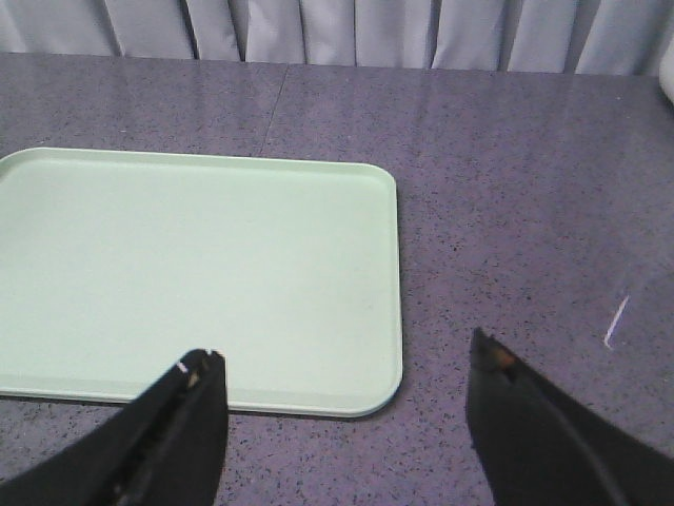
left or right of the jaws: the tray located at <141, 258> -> left
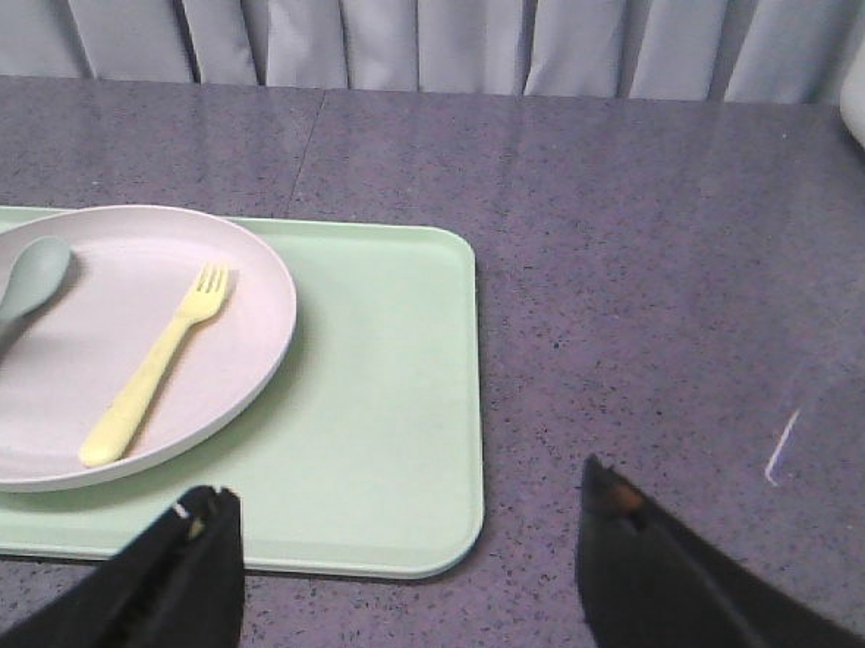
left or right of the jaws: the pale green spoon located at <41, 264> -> left
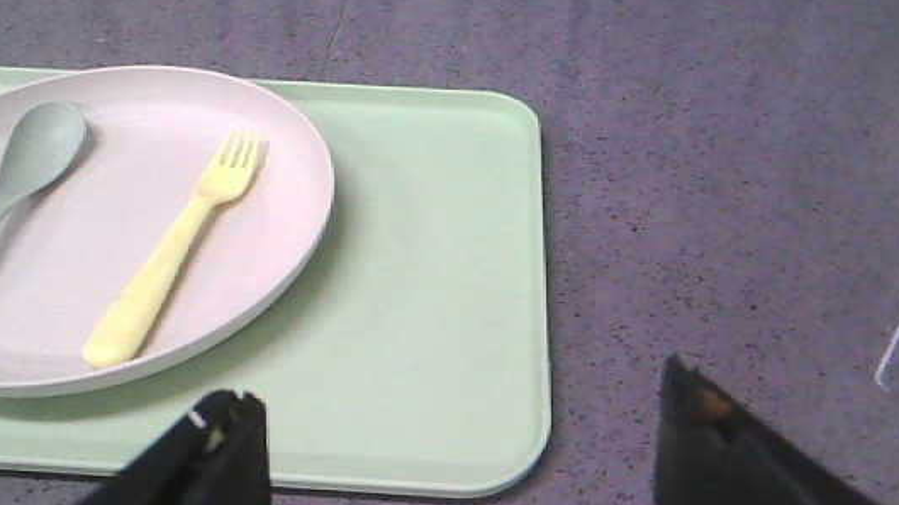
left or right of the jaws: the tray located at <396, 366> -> left
